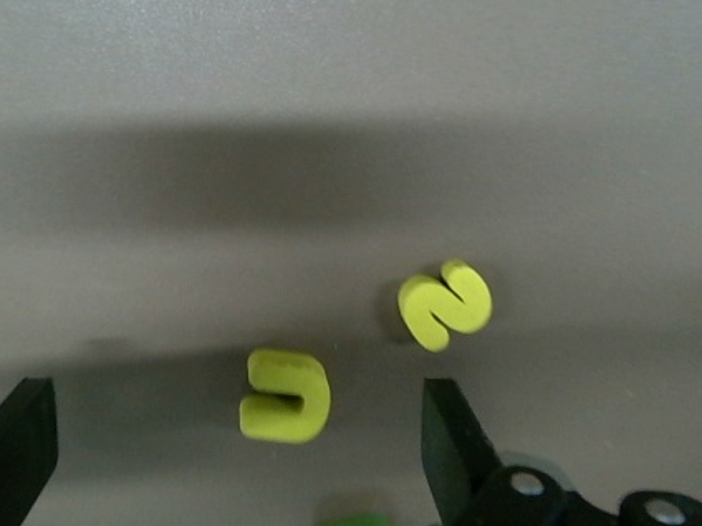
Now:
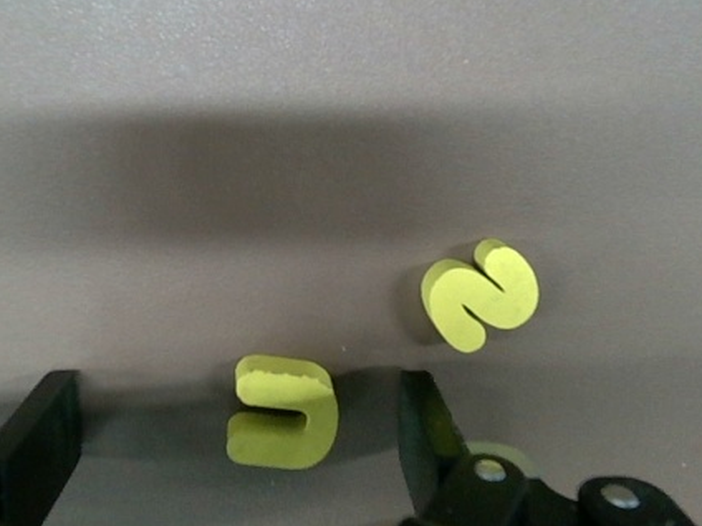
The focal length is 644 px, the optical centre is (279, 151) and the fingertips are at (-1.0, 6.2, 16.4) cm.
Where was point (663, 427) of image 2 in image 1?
[592, 415]
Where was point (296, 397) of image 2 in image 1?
[296, 384]
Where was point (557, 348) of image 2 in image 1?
[505, 346]
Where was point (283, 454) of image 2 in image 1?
[285, 430]
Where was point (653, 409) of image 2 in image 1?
[584, 400]
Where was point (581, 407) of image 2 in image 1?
[525, 397]
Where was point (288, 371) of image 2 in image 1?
[290, 362]
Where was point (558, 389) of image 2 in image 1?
[506, 381]
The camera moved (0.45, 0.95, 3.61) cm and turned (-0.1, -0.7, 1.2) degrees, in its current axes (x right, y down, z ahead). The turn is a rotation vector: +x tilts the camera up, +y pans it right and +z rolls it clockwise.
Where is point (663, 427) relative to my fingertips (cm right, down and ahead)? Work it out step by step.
Match in image 1: (592, 415)
Lens distortion: small
Without the rotation = (592, 415) rotated by (0.1, 0.7, -1.2) degrees = (607, 409)
Shift in x = 607 - 663 = -56 px
Pixels from centre = 607 - 279 = 328 px
Depth = (focal length * move right - pixels from centre * move ahead) / shift = (644 * 0.45 - 328 * 3.61) / (-56) = (289.8 - 1184.08) / (-56) = -894.28 / (-56) = 16.0 cm
Right of the camera = (x - centre x) * depth / focal length = (663 - 279) * 16.0 / 644 = 9.5 cm
Down from the camera = (y - centre y) * depth / focal length = (427 - 151) * 16.0 / 644 = 6.9 cm
Offset = (right, down, depth) - fingertips = (9.5, 6.9, 16.0) - (-1.0, 6.2, 16.4) = (10.5, 0.7, -0.4) cm
Between the fingers? no
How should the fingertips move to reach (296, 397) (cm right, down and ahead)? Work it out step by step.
Match in image 1: (296, 384)
Lens distortion: small
Without the rotation = (296, 384) rotated by (0.1, 0.7, -1.2) degrees = (309, 382)
Shift in y = 382 - 397 = -15 px
Pixels from centre = 382 - 151 = 231 px
Depth = (focal length * move down - pixels from centre * move ahead) / shift = (644 * 0.95 - 231 * 3.61) / (-15) = (611.8 - 833.91) / (-15) = -222.11 / (-15) = 14.8 cm
Right of the camera = (x - centre x) * depth / focal length = (296 - 279) * 14.8 / 644 = 0.4 cm
Down from the camera = (y - centre y) * depth / focal length = (397 - 151) * 14.8 / 644 = 5.7 cm
Offset = (right, down, depth) - fingertips = (0.4, 5.7, 14.8) - (-1.0, 6.2, 16.4) = (1.4, -0.5, -1.6) cm
Between the fingers? yes
